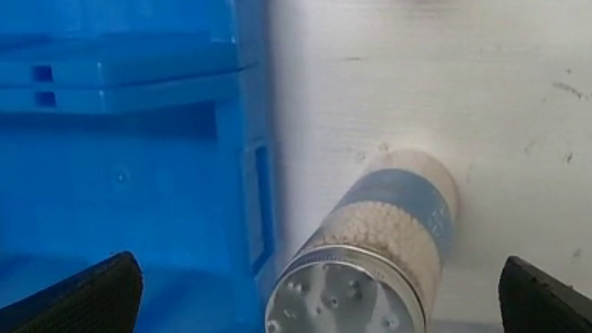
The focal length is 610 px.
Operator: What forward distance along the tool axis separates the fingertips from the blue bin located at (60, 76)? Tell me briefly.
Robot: Estimated 11.8 cm.
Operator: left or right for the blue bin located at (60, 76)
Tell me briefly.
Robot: Easy: left.
